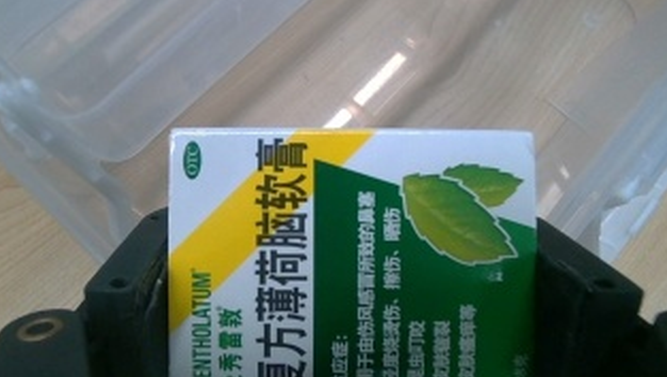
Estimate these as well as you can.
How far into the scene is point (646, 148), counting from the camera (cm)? 16.2 centimetres
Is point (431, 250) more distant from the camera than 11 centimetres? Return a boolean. false
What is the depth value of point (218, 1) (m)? 0.272 metres
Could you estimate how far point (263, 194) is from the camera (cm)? 7.7 centimetres
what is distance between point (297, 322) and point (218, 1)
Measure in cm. 24.5 centimetres
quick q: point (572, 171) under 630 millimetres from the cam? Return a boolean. true
